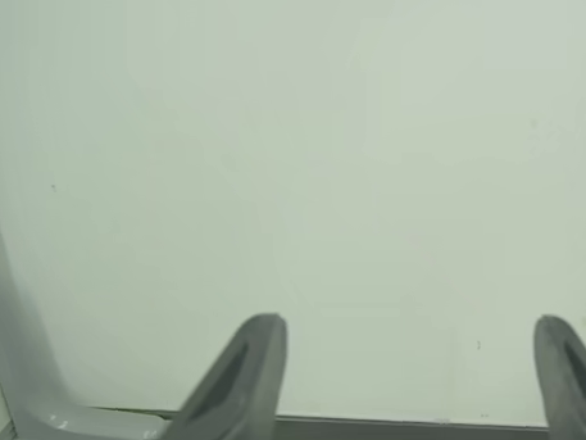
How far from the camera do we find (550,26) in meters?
0.535

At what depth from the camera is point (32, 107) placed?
0.634 m

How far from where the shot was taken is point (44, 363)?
0.755m

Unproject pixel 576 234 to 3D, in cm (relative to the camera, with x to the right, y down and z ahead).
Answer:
(28.7, 1.2, 60.3)

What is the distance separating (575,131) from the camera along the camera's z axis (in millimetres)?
564

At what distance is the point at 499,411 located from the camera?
2.318 ft

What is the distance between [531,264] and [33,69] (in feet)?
1.657

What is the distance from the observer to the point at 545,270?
2.048ft

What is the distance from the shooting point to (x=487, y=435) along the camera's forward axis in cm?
72.0

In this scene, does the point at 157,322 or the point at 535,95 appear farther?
the point at 157,322

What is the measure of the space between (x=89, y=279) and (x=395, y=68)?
1.268 ft

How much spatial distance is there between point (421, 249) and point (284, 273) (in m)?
0.147

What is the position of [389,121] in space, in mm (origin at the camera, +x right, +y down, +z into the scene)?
(90, -90, 589)

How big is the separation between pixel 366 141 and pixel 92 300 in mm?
344

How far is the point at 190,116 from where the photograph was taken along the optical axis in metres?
0.616

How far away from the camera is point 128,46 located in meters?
0.599

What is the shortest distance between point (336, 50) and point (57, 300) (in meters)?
0.402

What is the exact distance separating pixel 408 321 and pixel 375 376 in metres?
0.086

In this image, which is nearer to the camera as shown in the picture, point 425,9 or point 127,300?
point 425,9

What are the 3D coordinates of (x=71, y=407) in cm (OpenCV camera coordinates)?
(-24.7, 21.1, 72.3)

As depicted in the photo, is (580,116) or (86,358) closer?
(580,116)
